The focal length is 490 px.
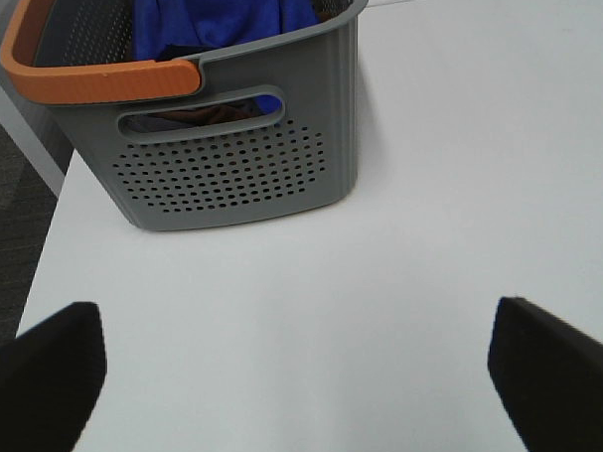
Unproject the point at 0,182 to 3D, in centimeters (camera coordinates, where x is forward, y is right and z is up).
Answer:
(140.4, -86.1, 12.6)

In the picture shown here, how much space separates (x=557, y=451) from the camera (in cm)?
9.8

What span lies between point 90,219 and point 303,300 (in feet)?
0.772

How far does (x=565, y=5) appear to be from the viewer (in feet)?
2.021

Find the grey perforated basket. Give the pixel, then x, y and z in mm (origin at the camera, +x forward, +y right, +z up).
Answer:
[240, 179], at (406, -50, 39)

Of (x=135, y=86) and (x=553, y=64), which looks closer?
(x=135, y=86)

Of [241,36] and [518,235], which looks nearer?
[518,235]

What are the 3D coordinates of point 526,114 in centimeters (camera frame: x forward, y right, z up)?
(50.9, 23.2, 11.5)

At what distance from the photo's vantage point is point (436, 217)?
443mm

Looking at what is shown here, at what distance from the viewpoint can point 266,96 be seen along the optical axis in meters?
0.360

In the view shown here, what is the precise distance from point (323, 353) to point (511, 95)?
0.349m

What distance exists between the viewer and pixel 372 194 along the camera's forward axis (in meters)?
0.467

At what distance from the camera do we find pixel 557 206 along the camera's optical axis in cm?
43.6

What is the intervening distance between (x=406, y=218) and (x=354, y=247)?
5.8 centimetres

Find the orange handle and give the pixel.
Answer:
(101, 80)

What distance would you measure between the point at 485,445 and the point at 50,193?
1.332 meters

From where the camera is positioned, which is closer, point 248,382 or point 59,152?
point 248,382

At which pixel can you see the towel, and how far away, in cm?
(221, 17), 54.4 cm

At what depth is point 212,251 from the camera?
0.447 meters

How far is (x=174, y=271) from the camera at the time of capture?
43.8cm
